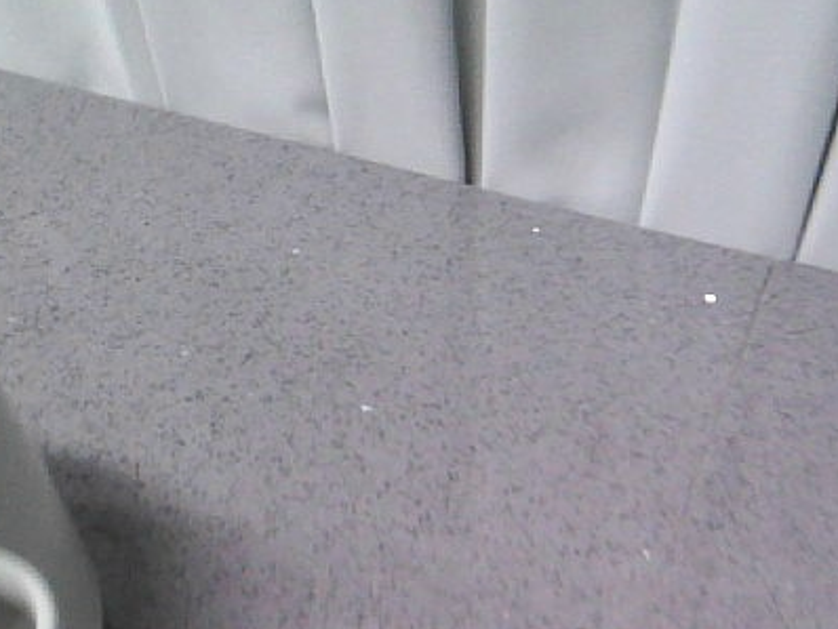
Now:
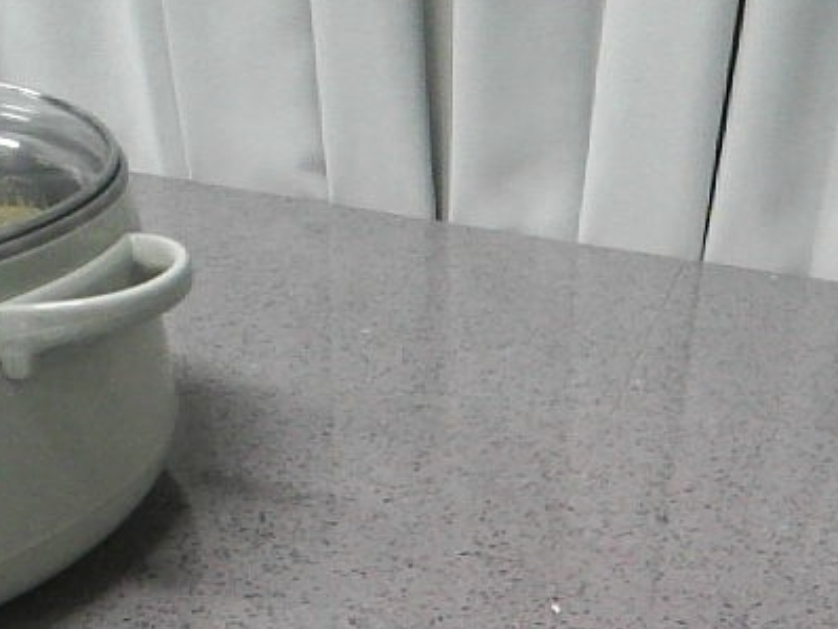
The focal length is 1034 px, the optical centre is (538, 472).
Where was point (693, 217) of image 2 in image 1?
[789, 212]
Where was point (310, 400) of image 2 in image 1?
[289, 550]
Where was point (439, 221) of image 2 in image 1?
[468, 186]
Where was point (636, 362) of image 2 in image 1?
[702, 470]
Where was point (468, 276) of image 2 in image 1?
[499, 298]
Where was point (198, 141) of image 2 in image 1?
[173, 65]
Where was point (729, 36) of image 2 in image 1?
out of view
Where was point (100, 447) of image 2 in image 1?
out of view
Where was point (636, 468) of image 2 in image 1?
out of view
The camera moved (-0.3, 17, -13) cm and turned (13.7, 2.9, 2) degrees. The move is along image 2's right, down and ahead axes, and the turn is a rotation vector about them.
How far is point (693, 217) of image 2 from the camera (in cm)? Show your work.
Match in image 1: (789, 212)
Lens distortion: small
Without the rotation = (789, 212) rotated by (-13.7, -2.9, -2) degrees = (723, 459)
Shift in y = 459 - 217 = 242 px
Pixels from centre = 459 - 472 = -13 px
Depth = (focal length * move down - pixels from centre * move ahead) / shift = (1034 * 17 - (-13) * (-13)) / 242 = (17578 - 169) / 242 = 17409 / 242 = 71.9 cm
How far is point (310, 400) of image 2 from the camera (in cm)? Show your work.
Match in image 1: (289, 550)
Lens distortion: small
Without the rotation = (289, 550) rotated by (-13.7, -2.9, -2) degrees = (226, 822)
Shift in y = 822 - 400 = 422 px
Pixels from centre = 822 - 472 = 350 px
Depth = (focal length * move down - pixels from centre * move ahead) / shift = (1034 * 17 - 350 * (-13)) / 422 = (17578 - (-4550)) / 422 = 22128 / 422 = 52.4 cm
